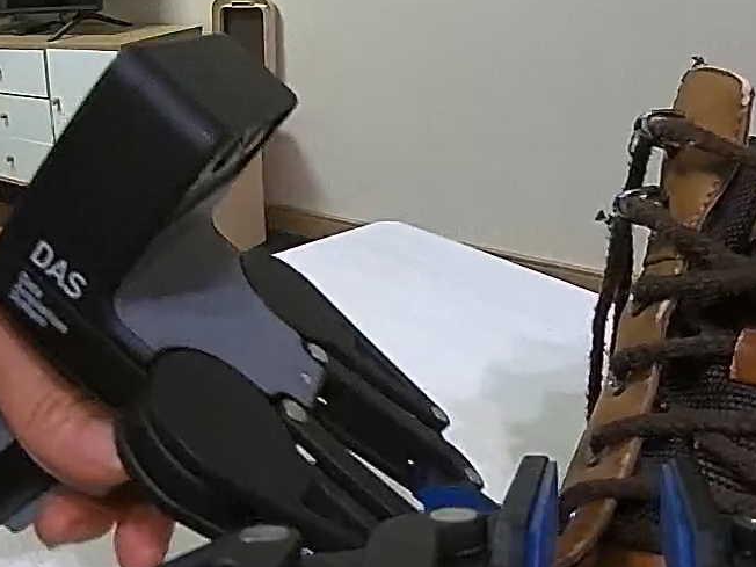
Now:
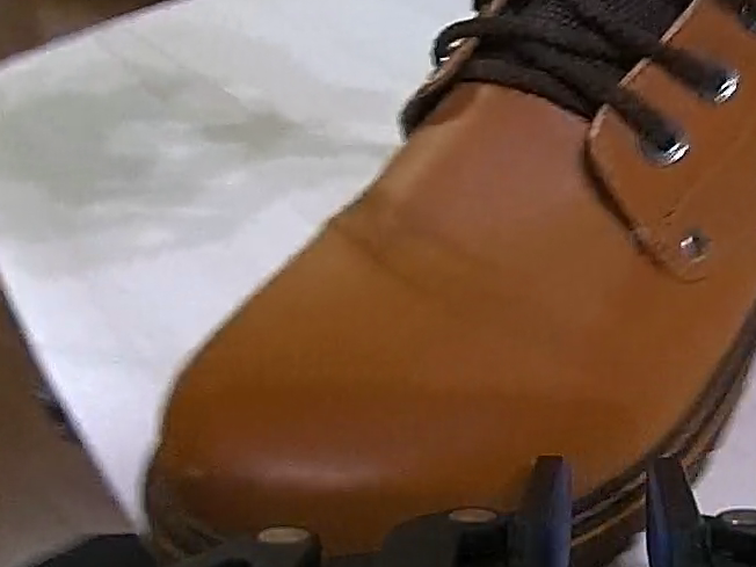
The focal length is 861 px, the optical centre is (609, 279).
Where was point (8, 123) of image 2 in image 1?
out of view
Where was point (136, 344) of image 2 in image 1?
out of view
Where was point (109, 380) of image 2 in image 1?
out of view
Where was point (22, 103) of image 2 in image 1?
out of view
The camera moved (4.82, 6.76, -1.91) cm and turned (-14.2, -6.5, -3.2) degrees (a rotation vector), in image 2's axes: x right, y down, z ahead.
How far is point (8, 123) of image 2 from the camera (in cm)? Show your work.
Match in image 1: out of view, so can't triangulate
Estimated depth ≈ 36.7 cm
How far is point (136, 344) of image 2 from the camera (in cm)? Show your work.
Match in image 1: out of view, so can't triangulate
Estimated depth ≈ 26.2 cm
